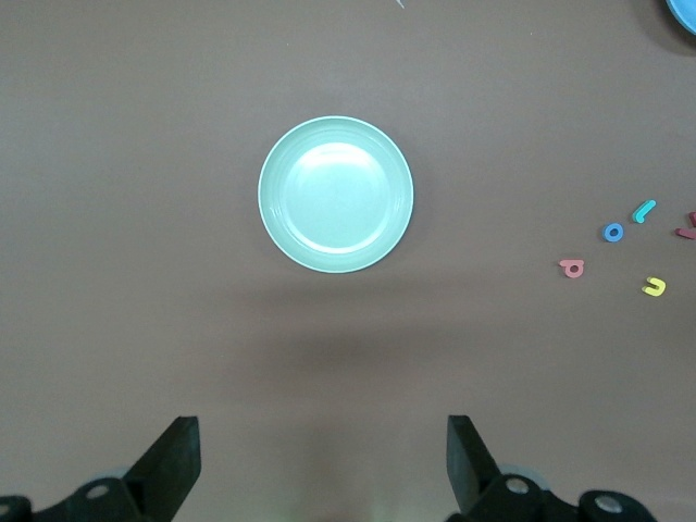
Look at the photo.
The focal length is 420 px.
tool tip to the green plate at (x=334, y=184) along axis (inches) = 15.8
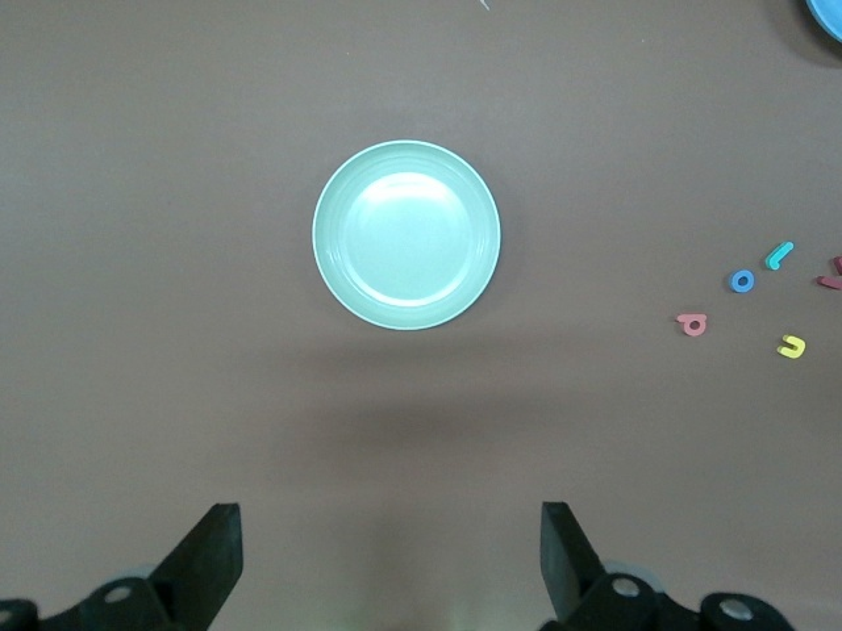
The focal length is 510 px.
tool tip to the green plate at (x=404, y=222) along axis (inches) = 15.8
